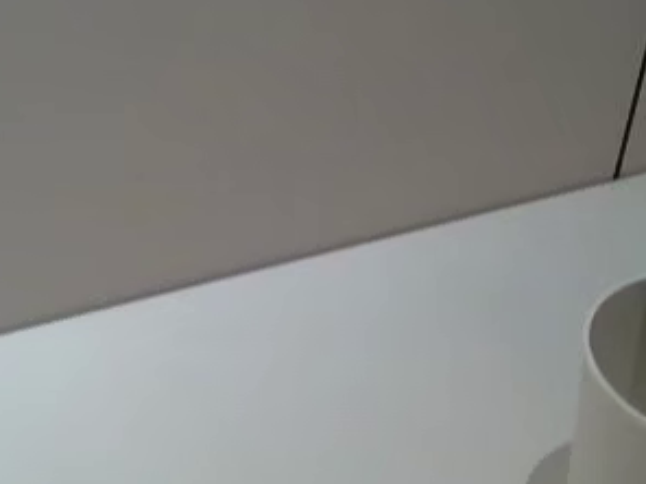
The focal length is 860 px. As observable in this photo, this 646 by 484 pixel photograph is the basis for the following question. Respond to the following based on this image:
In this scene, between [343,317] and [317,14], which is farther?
[343,317]

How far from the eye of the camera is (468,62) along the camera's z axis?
461 millimetres

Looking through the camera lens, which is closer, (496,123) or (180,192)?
(180,192)

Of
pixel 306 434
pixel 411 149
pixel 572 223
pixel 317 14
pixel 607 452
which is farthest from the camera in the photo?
pixel 572 223

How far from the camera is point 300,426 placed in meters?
0.381

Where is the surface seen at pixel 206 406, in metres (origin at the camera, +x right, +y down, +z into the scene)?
(-0.053, 0.075, 0.389)

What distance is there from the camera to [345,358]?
41.7 cm

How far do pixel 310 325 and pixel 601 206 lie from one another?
0.212m

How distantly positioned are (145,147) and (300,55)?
0.282 feet

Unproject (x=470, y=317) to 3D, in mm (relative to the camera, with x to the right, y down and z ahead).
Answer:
(77, 39, 446)

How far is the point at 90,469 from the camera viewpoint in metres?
0.359

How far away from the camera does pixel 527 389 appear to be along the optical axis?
405mm

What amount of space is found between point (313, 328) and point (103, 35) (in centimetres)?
17.1

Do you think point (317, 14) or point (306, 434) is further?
point (317, 14)

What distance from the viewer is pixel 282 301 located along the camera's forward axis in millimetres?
451

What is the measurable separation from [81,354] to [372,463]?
15.0cm

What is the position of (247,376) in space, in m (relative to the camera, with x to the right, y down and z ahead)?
(-0.035, 0.063, 0.405)

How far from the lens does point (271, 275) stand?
46.9 cm

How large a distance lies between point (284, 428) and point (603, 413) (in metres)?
0.160

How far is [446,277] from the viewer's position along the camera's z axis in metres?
0.471

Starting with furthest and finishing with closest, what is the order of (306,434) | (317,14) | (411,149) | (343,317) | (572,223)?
(572,223) > (411,149) > (343,317) > (317,14) > (306,434)

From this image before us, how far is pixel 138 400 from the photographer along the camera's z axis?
15.41 inches

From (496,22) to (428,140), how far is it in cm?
7.2
